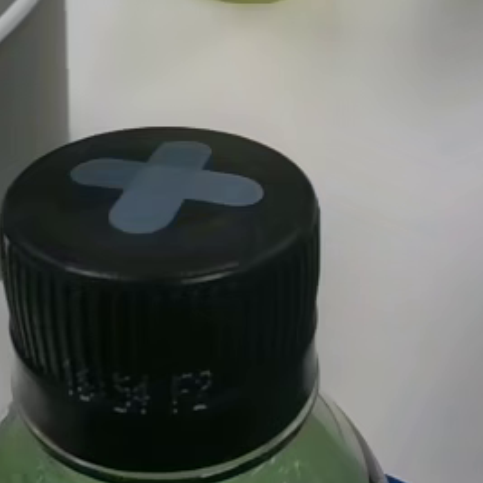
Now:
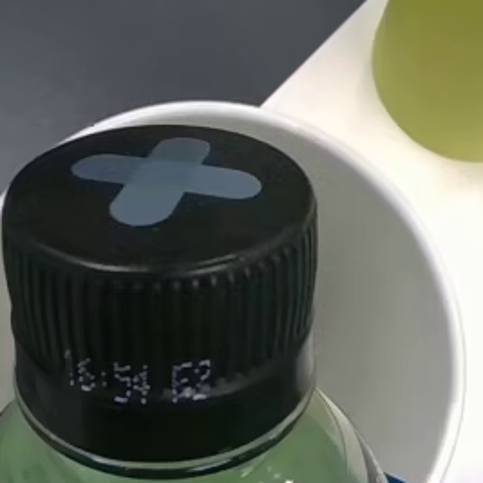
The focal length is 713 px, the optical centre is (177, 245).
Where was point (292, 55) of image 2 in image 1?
hidden
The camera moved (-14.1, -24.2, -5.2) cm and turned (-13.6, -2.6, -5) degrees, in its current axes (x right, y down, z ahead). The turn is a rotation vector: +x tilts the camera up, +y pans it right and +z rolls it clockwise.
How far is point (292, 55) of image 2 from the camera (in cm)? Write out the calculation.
Same point in image 1: hidden, so can't triangulate
Depth by eye ≈ 135.5 cm
